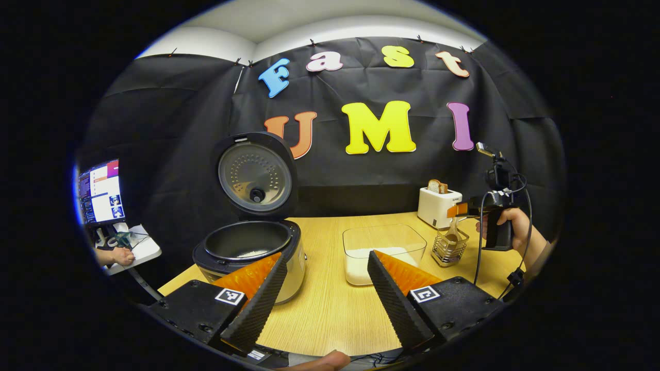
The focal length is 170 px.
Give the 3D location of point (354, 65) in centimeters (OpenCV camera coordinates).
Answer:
(13.6, -75.0, 64.4)

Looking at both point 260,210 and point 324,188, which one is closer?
point 260,210

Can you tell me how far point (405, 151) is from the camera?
0.672m

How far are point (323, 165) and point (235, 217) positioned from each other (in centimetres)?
65.8

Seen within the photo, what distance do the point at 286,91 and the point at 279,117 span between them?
0.192 meters

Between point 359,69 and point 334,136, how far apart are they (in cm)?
46.5

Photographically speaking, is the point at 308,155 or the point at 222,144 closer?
the point at 222,144

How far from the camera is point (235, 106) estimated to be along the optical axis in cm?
80.1

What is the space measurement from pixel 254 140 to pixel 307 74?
30.03 inches

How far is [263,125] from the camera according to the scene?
82.2cm

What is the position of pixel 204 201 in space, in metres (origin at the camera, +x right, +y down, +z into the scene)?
(-0.704, 0.093, 0.728)

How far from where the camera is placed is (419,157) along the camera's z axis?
25.94 inches

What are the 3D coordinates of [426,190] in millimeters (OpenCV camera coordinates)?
(418, 18, 614)

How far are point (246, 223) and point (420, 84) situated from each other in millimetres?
981

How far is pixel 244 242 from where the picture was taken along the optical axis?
1.109 feet

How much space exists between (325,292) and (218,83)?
1.294 m

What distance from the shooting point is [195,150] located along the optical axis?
0.660 metres

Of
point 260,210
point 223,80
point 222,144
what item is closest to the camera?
point 222,144

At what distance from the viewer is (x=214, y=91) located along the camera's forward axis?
65.7 centimetres

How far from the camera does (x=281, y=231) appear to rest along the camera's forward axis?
33.4cm

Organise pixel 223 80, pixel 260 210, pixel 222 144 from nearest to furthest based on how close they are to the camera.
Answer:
1. pixel 222 144
2. pixel 260 210
3. pixel 223 80

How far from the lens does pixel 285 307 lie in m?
0.226
